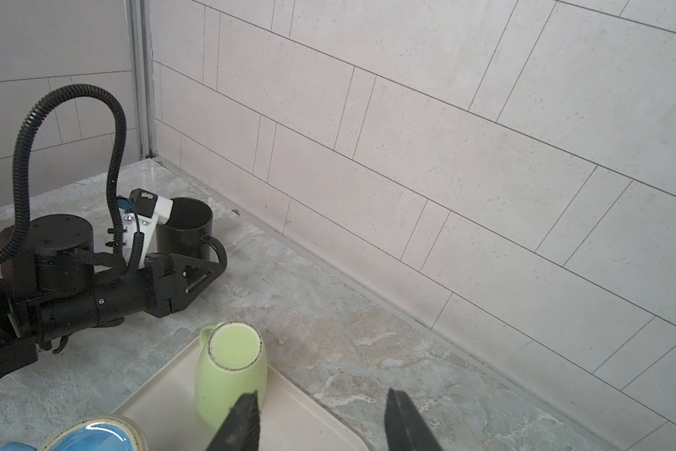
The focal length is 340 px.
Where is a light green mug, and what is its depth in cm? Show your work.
Pixel: (232, 367)
Edges: (196, 374), (266, 379)
Size in the image = sqrt((266 - 196)**2 + (379 - 374)**2) = 70 px
Physical size ~ 7.4 cm
Distance = focal length * physical size / size in the image = 340 * 7.4 / 70 = 35.9 cm
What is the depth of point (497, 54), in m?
0.416
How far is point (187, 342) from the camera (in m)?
0.478
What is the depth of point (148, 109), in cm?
78.5
